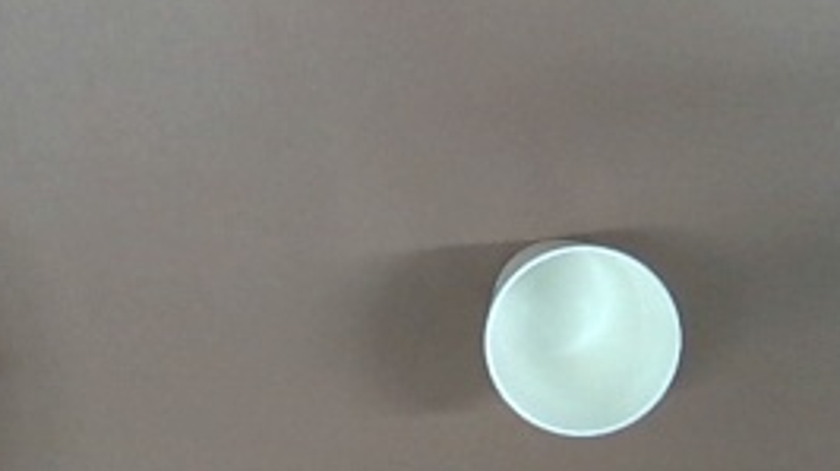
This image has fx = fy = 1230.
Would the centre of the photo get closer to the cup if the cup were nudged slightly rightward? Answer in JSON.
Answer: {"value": "no"}
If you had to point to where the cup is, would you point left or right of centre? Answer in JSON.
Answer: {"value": "right"}
